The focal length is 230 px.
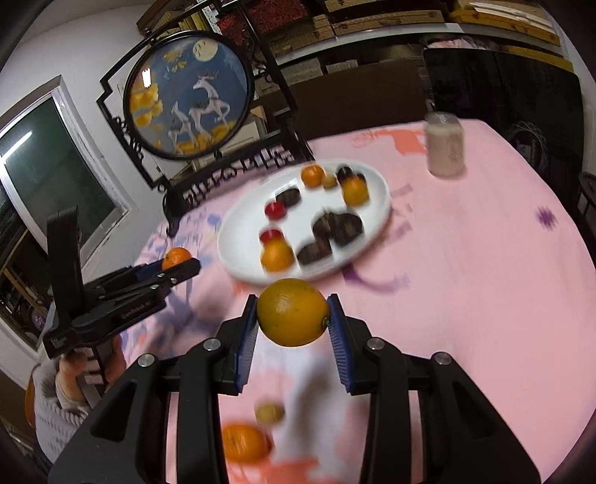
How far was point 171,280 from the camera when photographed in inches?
7.26

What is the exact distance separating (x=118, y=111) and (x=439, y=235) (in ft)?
5.100

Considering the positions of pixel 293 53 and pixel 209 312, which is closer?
pixel 209 312

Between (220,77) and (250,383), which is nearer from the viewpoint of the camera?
(250,383)

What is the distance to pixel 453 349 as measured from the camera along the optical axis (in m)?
0.139

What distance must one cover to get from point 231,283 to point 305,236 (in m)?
0.120

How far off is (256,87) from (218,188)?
83.6 centimetres

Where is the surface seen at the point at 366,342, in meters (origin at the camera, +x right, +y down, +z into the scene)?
(0.027, 0.037, 0.077)

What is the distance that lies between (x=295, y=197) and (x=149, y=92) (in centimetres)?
40.3

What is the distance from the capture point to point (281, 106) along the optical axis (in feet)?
3.408

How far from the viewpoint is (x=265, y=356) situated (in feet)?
0.679

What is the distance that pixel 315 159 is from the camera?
486 millimetres

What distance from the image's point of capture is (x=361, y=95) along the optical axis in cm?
86.8

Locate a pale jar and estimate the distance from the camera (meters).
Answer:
(445, 143), 0.248 meters

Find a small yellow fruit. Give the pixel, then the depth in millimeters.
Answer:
[269,412], 147 millimeters

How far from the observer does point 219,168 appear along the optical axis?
486 mm

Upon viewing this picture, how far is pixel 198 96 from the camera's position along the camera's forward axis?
0.376m

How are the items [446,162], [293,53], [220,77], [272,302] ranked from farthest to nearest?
[293,53], [220,77], [446,162], [272,302]

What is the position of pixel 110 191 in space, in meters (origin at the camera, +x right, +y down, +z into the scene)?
(-1.130, -0.317, 1.044)
